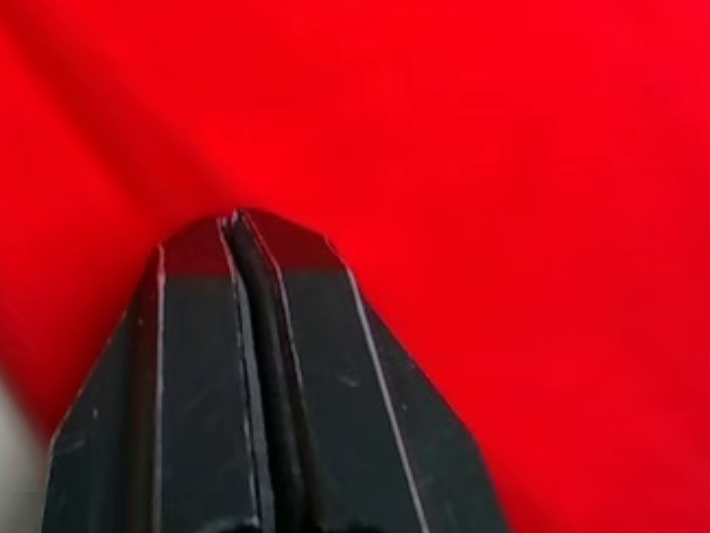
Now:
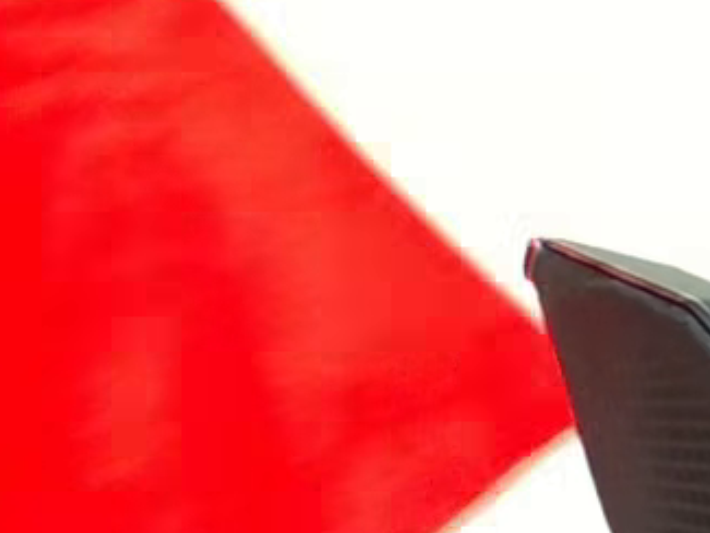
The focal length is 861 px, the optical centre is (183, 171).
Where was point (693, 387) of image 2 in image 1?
on the gripper
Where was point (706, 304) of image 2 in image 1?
on the gripper
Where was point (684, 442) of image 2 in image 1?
on the gripper
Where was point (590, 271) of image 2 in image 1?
on the gripper
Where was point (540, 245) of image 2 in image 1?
on the gripper
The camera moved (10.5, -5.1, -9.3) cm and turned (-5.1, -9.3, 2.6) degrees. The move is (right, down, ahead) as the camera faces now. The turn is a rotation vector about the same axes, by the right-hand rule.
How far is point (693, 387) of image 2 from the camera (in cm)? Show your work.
Same point in image 1: it moves with the camera, so can't triangulate
Depth ≈ 7.1 cm
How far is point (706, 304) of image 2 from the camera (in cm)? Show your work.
Same point in image 1: it moves with the camera, so can't triangulate
Depth ≈ 7.2 cm
